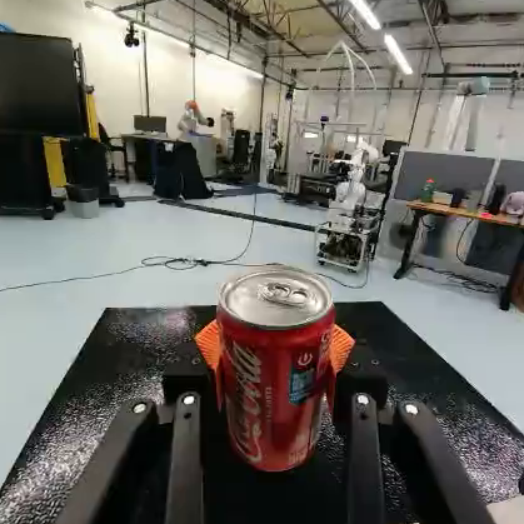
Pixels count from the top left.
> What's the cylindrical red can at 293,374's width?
Around 5.2 centimeters across.
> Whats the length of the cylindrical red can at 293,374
Looks like 11.4 centimeters.
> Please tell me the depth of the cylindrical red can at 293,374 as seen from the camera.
The depth is 13.6 centimeters.
